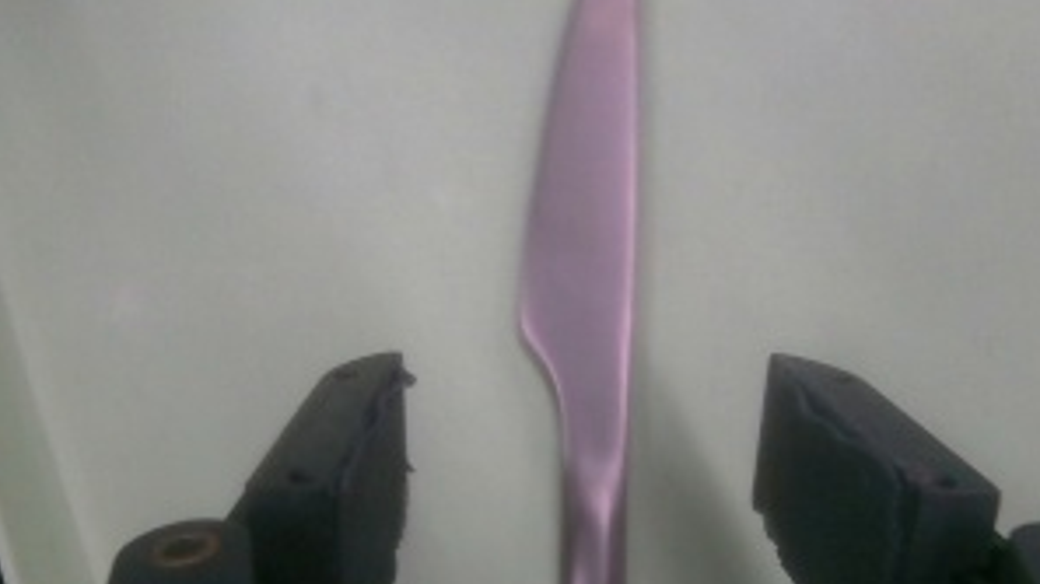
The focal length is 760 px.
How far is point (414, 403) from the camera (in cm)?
14.9
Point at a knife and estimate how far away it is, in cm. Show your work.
Pixel: (583, 208)
Edge pixels: (538, 355), (629, 357)
Size in the image = √((629 - 538)² + (357 - 355)²) = 91 px
True size ≈ 1.7 cm
Depth = focal length × true size / size in the image = 760 × 1.7 / 91 = 14.2 cm
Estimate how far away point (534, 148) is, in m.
0.155
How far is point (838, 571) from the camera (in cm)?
8.0
